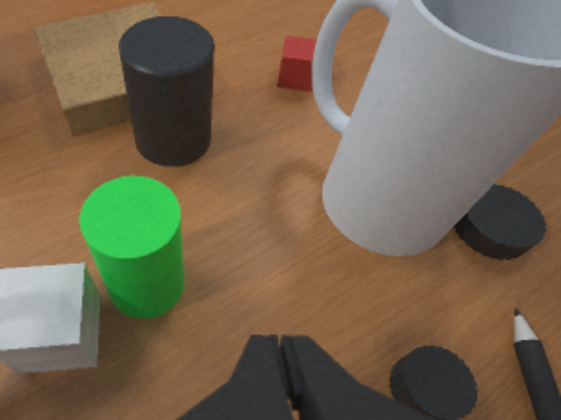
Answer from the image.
Query: Kindly provide the distance between the mug at (456, 88) and the pen at (543, 390).
[A] 0.287 m
[B] 0.132 m
Result: B
Query: What's the depth to the cube at (44, 319)?
[A] 0.079 m
[B] 0.144 m
[C] 0.044 m
[D] 0.263 m
Result: B
Query: What's the camera depth reading for the mug at (456, 88)?
[A] 0.316 m
[B] 0.218 m
[C] 0.459 m
[D] 0.150 m
Result: D
Query: how far is it the point at (146, 44) to the cap at (434, 384)
[A] 0.196 m
[B] 0.134 m
Result: A
Query: How far back from the lens is the pen at (543, 390)?
[A] 0.310 m
[B] 0.192 m
Result: B
Query: Where along the depth axis is the point at (558, 40), counting from the camera?
[A] 0.308 m
[B] 0.874 m
[C] 0.519 m
[D] 0.183 m
Result: D
Query: Depth reading at the cylinder at (168, 88)?
[A] 0.125 m
[B] 0.299 m
[C] 0.193 m
[D] 0.461 m
Result: C
